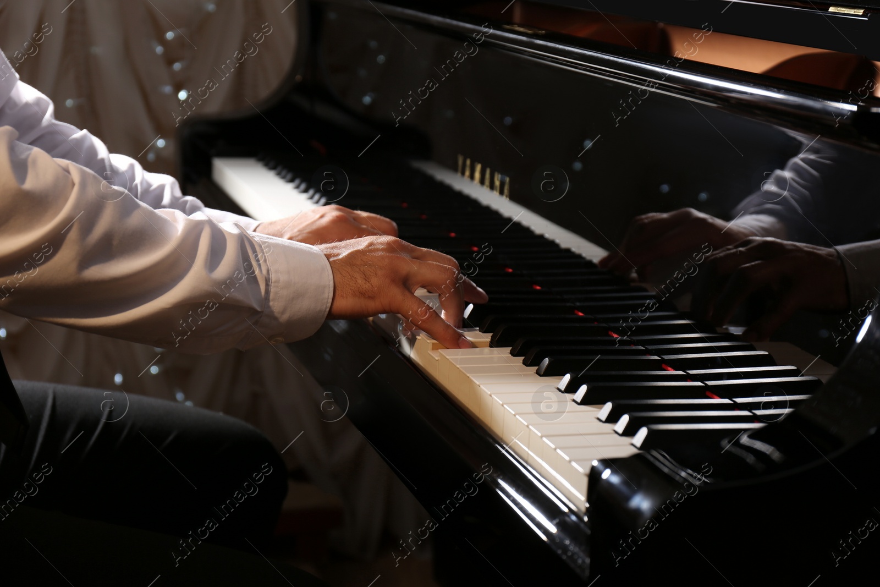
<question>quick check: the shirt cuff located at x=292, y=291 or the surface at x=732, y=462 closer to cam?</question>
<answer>Weighing the shirt cuff located at x=292, y=291 against the surface at x=732, y=462 for camera distance, the nearer is the surface at x=732, y=462.</answer>
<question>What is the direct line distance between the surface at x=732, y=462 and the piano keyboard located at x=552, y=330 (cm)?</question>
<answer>Measured point to point, the surface at x=732, y=462 and the piano keyboard located at x=552, y=330 are 33.3 centimeters apart.</answer>
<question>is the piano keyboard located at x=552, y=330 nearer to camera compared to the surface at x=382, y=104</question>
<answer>yes</answer>
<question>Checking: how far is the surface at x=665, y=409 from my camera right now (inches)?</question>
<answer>From the lens, the surface at x=665, y=409 is about 44.3 inches away.</answer>
